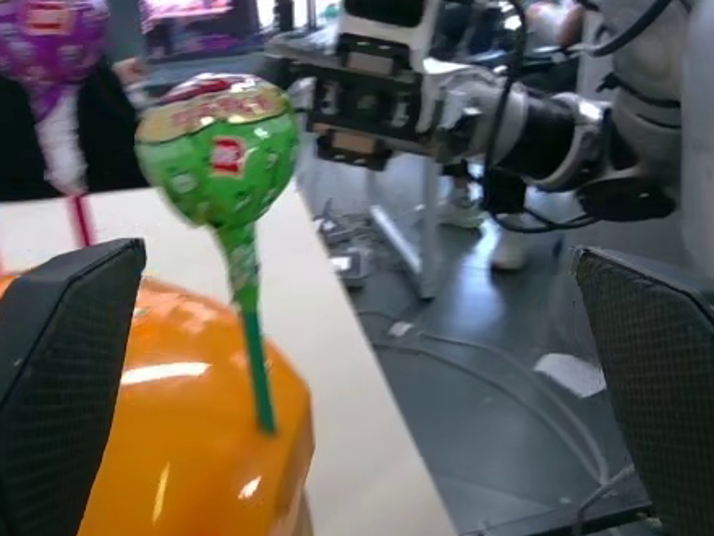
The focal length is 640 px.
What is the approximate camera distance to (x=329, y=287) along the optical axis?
58.9 cm

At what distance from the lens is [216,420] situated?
14.1 cm

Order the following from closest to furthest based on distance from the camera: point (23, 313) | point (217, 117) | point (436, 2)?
point (23, 313) → point (217, 117) → point (436, 2)

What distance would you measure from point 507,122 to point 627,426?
31.4 cm

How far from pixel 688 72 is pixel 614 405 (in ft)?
0.965

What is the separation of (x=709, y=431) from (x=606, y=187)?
0.356m

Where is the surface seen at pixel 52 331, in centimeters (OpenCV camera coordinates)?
(-3.3, 0.7, 6.7)

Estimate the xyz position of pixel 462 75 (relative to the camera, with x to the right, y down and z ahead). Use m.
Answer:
(0.059, -0.108, 0.357)

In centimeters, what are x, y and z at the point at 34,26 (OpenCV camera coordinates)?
(-8.1, -6.1, 15.2)

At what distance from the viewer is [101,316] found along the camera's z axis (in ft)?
0.262

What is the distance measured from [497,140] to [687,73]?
10.4 centimetres

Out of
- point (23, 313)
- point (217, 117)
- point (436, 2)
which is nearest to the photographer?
point (23, 313)

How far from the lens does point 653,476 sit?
84 mm

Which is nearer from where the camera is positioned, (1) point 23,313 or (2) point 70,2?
(1) point 23,313

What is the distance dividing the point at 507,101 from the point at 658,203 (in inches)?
4.55

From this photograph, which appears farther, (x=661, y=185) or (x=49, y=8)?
(x=661, y=185)

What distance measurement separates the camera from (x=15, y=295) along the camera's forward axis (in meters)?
0.071

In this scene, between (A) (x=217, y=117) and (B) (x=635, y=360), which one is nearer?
(B) (x=635, y=360)

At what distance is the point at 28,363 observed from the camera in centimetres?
6.3

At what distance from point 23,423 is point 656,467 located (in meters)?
0.074

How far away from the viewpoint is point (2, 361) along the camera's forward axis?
6.2 cm

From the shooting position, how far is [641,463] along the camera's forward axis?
0.285 feet

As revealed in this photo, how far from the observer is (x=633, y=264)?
3.67 inches
